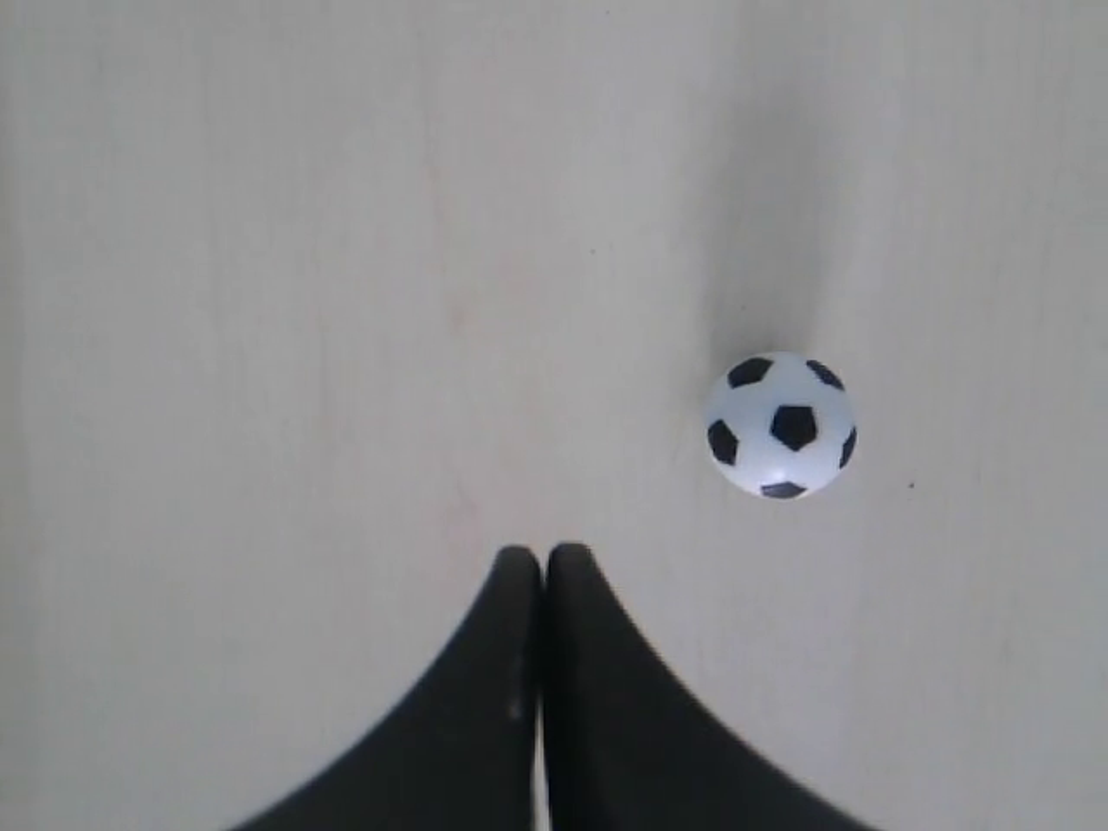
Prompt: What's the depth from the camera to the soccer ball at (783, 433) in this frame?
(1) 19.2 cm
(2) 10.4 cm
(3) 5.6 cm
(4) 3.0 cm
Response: (1)

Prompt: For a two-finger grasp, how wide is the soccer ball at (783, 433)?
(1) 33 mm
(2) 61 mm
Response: (1)

